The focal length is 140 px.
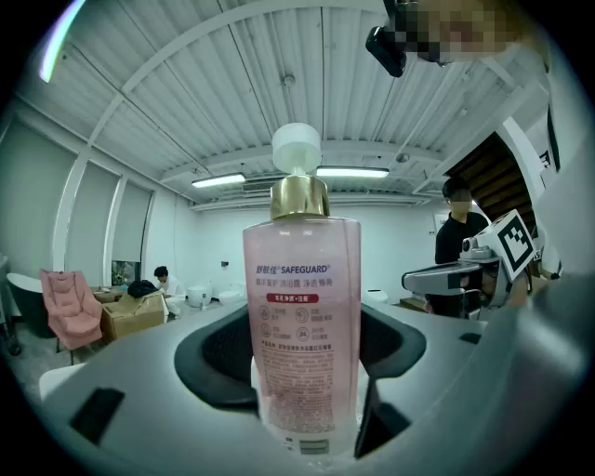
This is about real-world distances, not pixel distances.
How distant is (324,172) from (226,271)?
3225 mm

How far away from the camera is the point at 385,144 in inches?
65.34

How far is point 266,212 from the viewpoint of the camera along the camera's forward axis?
345.9 cm

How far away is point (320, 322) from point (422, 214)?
4.450 meters

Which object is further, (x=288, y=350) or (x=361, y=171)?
(x=361, y=171)

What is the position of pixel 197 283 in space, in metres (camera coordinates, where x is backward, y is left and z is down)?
(-2.988, 2.548, 1.188)

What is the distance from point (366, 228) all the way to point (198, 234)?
452.0 centimetres

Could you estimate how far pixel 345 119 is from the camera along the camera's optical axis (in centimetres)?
139.3

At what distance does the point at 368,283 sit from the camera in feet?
9.564

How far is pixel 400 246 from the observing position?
116.68 inches

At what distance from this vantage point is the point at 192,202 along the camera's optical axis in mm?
3288

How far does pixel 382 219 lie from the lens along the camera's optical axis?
310.3cm

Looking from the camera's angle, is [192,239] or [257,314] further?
[192,239]

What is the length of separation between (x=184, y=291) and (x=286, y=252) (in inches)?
123.77

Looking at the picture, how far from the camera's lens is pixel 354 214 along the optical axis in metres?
3.196

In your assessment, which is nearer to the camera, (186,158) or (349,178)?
(186,158)

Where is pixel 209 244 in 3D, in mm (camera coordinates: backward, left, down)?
(-3476, 2451, 248)

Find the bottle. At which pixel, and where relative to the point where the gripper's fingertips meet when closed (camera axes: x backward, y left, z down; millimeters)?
(301,316), offset (34, 6, -6)
